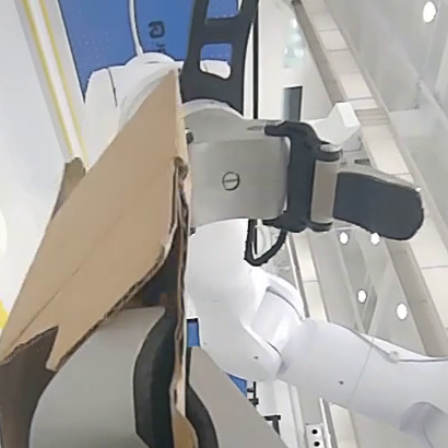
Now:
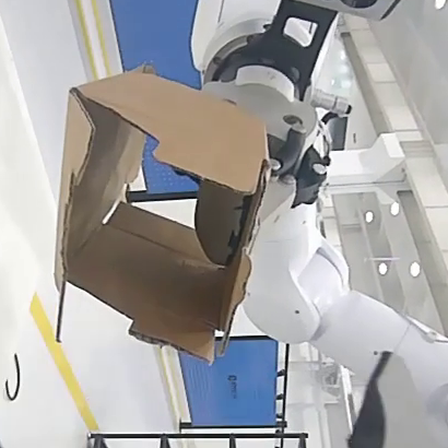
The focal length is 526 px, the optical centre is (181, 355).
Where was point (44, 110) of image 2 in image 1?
out of view
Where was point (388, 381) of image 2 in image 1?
moved
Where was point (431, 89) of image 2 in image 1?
[382, 55]
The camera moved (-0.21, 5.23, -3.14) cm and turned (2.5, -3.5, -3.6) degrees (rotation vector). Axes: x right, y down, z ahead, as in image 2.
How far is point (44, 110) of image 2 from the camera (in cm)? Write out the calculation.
Same point in image 1: out of view, so can't triangulate
Estimated depth ≈ 218.5 cm
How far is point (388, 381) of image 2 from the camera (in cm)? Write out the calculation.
Same point in image 1: it moved, so can't triangulate
Estimated depth ≈ 11.5 cm
